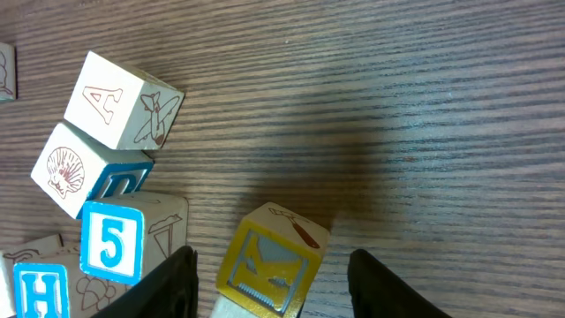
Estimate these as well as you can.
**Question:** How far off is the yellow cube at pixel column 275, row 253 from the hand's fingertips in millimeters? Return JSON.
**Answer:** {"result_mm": 4}

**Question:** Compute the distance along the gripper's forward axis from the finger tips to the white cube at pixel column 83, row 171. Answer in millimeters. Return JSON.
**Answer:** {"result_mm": 30}

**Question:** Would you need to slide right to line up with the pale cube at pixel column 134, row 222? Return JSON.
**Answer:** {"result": false}

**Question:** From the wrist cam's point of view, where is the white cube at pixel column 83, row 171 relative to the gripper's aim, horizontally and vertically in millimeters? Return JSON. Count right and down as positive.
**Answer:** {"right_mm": -80, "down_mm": -18}

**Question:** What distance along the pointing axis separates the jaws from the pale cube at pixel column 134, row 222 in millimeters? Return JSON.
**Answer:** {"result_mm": 17}

